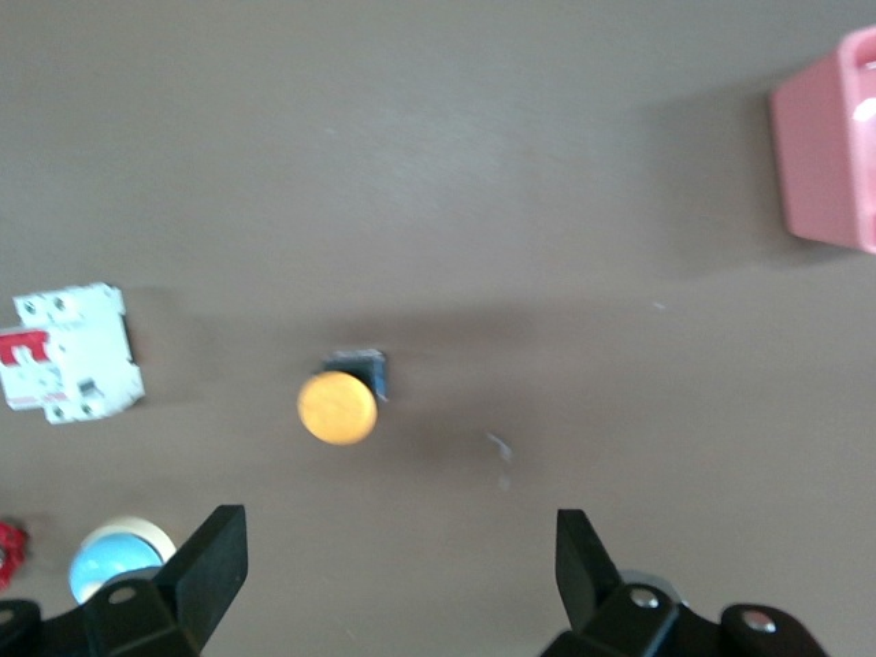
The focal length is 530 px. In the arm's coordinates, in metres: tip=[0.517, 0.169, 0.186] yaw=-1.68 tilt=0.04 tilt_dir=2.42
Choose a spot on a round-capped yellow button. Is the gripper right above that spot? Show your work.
Round-capped yellow button: pixel (337, 407)
Spot straight below the gripper: (428, 377)
Gap right in the image ≈ -0.045 m
Gap up in the image ≈ 0.002 m
Image right, in the arm's axes = (cos(yaw), sin(yaw)) = (cos(-1.68), sin(-1.68)) = (-0.109, -0.994)
Image up, in the arm's axes = (-sin(yaw), cos(yaw)) = (0.994, -0.109)
Move = gap right × image right + gap up × image up = -0.045 × (-0.109, -0.994) + 0.002 × (0.994, -0.109) = (0.007, 0.045) m
Target = tip + move = (0.517, 0.169) + (0.007, 0.045) = (0.524, 0.214) m
Distance to move = √(0.007² + 0.045²) = 0.046 m
Lined up (within 0.02 m)? 0.046 ≥ 0.02, so no
